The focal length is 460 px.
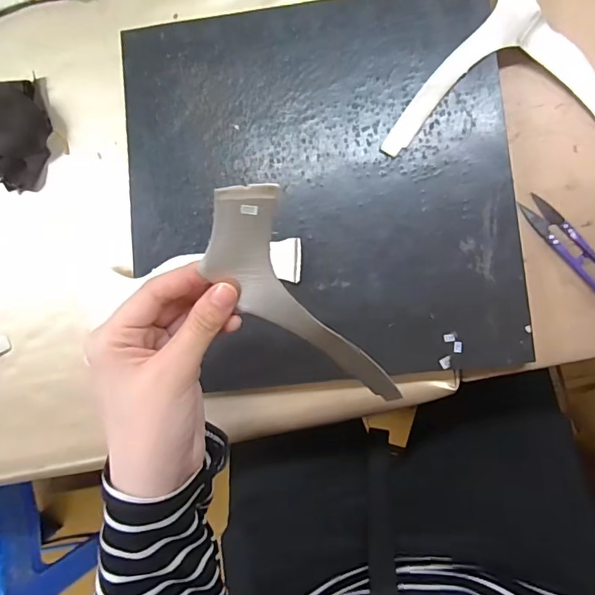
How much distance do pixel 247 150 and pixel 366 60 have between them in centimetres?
11.7

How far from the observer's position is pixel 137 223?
36.9 centimetres

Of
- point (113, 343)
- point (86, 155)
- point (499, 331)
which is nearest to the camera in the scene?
point (113, 343)

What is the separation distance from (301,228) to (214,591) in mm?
253

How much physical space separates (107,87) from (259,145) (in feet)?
0.486

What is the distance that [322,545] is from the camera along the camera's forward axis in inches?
19.22

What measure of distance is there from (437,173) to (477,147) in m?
0.035

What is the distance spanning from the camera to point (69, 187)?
40.5cm

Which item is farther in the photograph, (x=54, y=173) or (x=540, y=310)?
(x=54, y=173)

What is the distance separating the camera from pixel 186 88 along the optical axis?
0.363m

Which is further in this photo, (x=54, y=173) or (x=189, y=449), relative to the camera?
(x=54, y=173)

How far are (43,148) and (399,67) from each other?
1.006 ft

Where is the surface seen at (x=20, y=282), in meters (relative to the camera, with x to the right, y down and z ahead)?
(-0.241, -0.015, 0.410)

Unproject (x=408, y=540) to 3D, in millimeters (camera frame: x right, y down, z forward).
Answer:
(126, 269, 523)

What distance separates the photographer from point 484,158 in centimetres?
33.5

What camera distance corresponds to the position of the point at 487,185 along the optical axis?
334 millimetres

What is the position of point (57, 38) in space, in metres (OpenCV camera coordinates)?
(-0.209, -0.228, 0.397)

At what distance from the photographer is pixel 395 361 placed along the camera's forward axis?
344 millimetres

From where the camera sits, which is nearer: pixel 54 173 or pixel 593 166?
pixel 593 166

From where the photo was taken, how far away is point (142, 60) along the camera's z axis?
369mm

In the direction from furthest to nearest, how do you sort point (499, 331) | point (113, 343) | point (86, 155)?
point (86, 155) > point (499, 331) > point (113, 343)

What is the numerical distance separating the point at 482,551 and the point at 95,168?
551 mm

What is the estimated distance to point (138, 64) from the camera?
1.211 feet
